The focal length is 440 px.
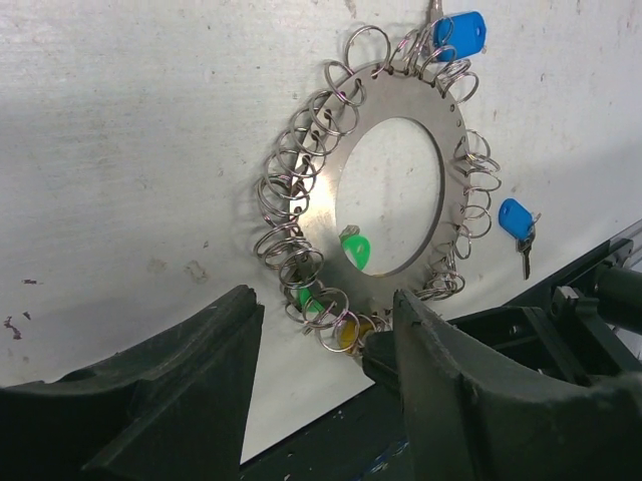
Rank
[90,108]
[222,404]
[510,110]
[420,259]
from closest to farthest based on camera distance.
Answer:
[222,404] → [90,108] → [420,259] → [510,110]

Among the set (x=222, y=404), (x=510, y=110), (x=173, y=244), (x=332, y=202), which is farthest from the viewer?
(x=510, y=110)

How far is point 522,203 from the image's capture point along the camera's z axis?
33.2 cm

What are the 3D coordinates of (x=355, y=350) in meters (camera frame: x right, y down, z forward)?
(0.020, 0.062, 0.244)

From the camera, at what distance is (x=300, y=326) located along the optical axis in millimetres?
221

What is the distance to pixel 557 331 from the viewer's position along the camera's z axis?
19.4 centimetres

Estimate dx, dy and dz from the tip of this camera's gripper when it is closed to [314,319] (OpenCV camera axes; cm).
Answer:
(-0.4, 2.2, 7.5)

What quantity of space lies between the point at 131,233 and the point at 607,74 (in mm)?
409

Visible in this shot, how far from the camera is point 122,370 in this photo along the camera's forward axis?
7.7 centimetres

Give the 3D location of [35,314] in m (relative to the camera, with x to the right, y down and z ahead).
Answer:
(-0.095, 0.025, 0.147)

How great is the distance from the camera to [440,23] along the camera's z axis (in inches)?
8.86

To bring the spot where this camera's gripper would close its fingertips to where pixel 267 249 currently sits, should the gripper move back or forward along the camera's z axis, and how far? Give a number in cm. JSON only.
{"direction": "forward", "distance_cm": 4.7}

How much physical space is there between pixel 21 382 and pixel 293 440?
139mm

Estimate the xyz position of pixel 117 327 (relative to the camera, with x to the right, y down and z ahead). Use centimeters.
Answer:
(-7.6, 3.2, 16.4)

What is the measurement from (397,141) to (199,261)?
0.121m

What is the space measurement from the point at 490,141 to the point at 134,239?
0.749 feet

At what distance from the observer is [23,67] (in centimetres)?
13.0

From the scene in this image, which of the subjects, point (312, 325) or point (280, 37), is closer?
point (280, 37)

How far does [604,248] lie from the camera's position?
47.4cm

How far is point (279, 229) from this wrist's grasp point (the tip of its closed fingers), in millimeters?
57

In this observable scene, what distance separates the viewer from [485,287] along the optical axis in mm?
327

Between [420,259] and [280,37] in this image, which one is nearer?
[280,37]

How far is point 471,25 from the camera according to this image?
0.239 m

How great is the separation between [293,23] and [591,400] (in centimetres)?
17.9

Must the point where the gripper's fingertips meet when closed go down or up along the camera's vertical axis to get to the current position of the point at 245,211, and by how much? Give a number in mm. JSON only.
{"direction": "up", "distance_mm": 31}

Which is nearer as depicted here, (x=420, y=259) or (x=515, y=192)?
(x=420, y=259)

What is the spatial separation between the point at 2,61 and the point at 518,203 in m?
0.310
